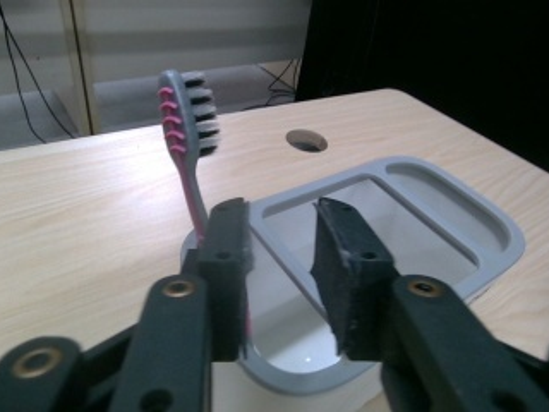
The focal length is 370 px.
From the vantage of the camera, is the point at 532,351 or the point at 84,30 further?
the point at 84,30

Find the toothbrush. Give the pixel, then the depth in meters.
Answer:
(189, 129), 0.131 meters

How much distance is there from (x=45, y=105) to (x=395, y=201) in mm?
1407

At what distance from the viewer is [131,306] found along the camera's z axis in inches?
9.20

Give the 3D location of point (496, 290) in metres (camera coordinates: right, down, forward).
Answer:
(0.174, 0.067, 0.306)

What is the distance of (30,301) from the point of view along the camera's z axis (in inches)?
8.75

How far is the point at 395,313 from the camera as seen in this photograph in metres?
0.071

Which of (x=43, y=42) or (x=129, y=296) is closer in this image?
(x=129, y=296)

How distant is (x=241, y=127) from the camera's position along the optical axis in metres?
0.427

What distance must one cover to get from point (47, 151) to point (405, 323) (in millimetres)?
365

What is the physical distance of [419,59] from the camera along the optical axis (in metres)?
1.236

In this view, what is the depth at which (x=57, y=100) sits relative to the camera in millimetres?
1249

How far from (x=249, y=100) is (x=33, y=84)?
968mm

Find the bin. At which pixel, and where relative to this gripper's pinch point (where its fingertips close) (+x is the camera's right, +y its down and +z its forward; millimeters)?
(481, 220), offset (99, 0, 74)

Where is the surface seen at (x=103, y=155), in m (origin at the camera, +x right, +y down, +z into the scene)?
(-0.165, -0.049, 0.346)

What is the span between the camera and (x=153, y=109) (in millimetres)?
1606

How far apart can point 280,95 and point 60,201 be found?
176.6 centimetres

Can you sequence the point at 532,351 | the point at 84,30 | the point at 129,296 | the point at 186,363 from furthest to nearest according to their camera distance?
the point at 84,30, the point at 532,351, the point at 129,296, the point at 186,363

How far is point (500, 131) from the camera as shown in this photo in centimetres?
111.6
